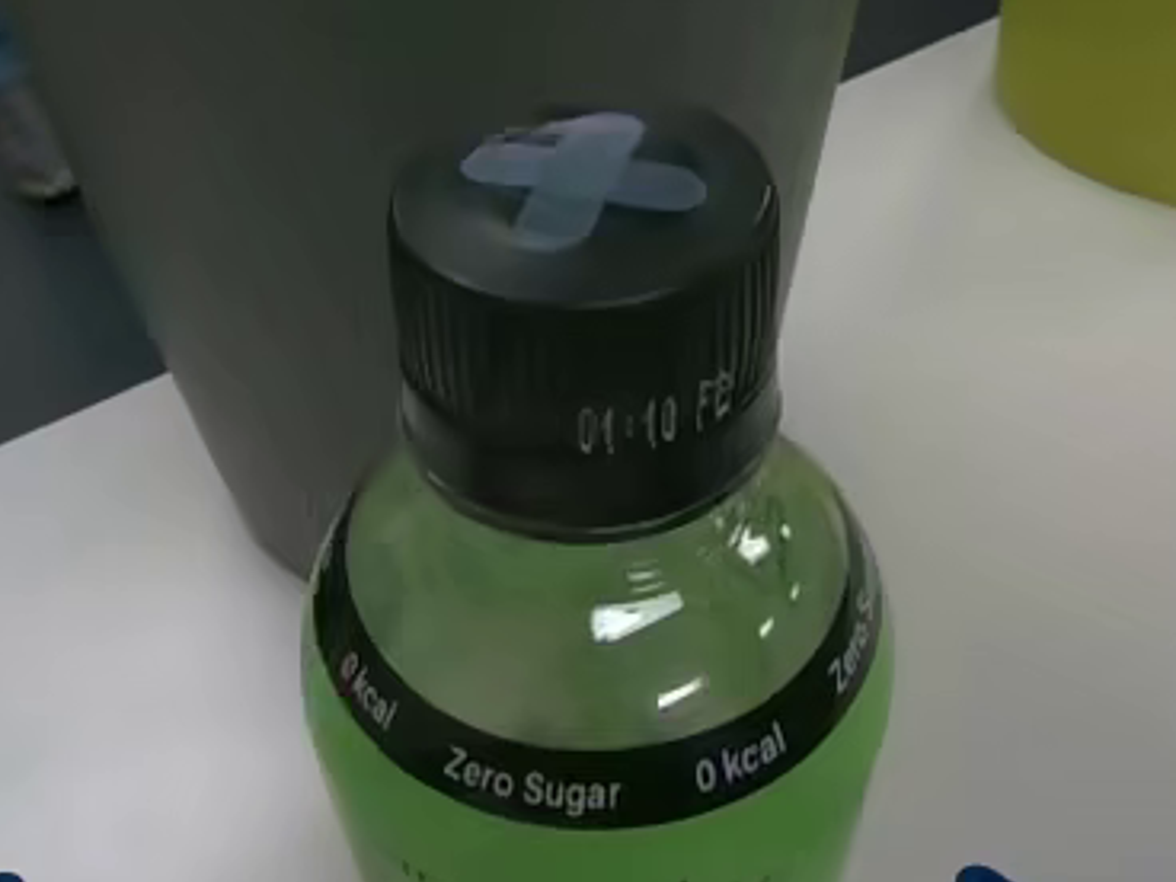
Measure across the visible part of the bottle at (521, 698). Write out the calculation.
Real size ≈ 5.6 cm
Endpoints: (320, 753), (878, 603)
Apparent size = √((878 - 320)² + (753 - 603)²) = 578 px
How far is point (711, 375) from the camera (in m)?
0.091
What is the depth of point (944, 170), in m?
0.442
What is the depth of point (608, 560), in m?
0.103
